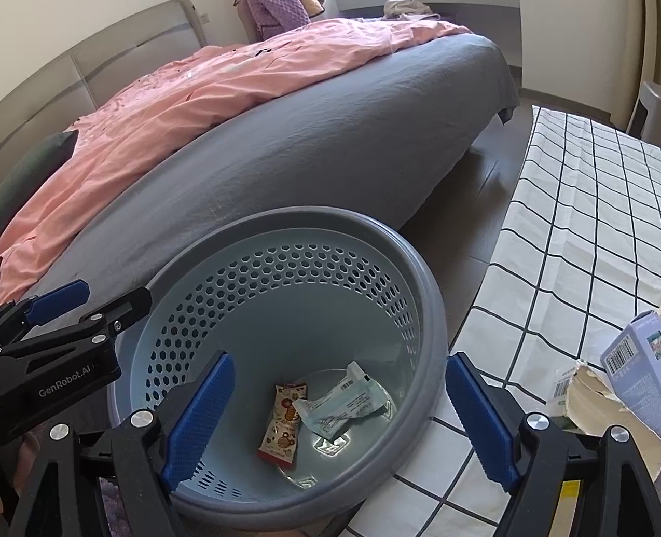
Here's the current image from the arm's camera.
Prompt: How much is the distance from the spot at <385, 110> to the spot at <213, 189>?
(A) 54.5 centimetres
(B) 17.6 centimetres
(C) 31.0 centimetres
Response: (C)

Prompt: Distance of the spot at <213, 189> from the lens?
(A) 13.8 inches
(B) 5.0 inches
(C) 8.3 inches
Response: (A)

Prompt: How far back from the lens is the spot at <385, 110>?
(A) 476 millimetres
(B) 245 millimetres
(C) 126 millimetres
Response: (A)

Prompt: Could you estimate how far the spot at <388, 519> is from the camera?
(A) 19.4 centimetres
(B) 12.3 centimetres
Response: (B)

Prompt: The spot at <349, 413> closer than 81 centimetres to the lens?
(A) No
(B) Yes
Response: (B)

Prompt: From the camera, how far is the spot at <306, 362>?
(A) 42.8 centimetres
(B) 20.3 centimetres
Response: (A)

